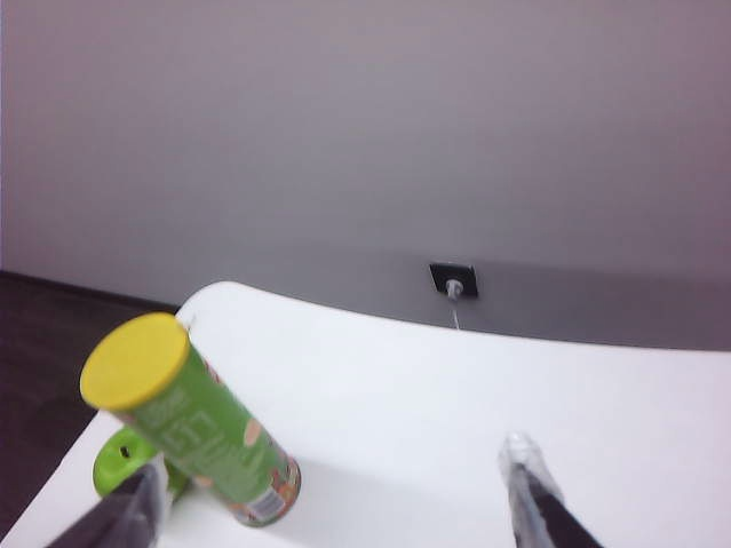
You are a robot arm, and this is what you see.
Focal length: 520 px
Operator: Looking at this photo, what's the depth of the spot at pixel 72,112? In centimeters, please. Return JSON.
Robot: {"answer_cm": 114.3}
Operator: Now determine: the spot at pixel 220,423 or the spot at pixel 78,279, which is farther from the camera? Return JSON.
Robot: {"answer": "spot at pixel 78,279"}
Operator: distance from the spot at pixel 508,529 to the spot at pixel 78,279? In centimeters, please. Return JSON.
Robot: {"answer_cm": 185.6}
